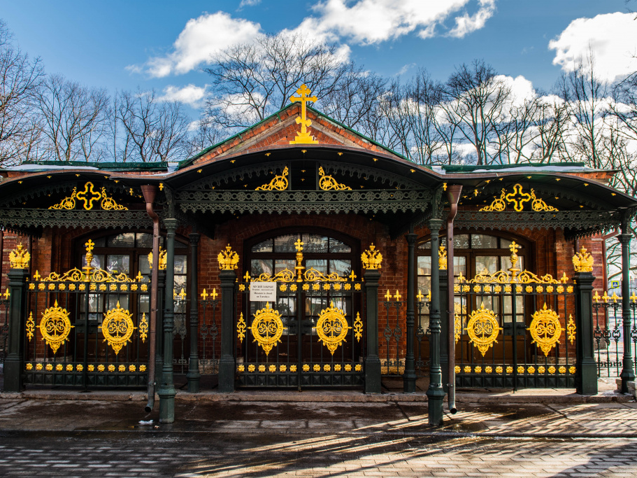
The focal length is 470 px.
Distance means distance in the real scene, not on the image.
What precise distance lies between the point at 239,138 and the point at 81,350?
18.3ft

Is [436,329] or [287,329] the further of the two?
[287,329]

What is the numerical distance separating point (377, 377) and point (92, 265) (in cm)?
647

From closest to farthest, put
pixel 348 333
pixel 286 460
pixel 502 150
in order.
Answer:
pixel 286 460, pixel 348 333, pixel 502 150

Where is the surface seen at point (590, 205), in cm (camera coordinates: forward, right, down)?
(751, 425, -53)

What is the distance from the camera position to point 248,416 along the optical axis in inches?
252

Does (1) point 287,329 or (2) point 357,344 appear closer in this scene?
(1) point 287,329

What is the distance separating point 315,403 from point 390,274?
3.42 m

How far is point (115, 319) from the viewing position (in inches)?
293

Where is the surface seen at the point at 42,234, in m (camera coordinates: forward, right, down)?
(9.42, -5.65, -0.10)

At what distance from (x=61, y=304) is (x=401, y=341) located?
704cm

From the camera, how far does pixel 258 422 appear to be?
6133mm

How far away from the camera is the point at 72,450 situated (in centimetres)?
503

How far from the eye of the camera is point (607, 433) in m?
5.84

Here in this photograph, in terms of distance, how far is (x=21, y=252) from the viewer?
24.4ft

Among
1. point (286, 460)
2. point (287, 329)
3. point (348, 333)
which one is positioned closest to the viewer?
point (286, 460)

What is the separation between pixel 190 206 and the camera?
6.70 metres

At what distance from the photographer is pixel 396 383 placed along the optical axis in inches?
329

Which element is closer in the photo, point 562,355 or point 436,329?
point 436,329

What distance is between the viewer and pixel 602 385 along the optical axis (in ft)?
27.2

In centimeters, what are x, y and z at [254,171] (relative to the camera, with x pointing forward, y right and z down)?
(656, -89, -94)

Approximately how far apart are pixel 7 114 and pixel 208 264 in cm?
1097

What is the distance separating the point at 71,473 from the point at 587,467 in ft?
16.5
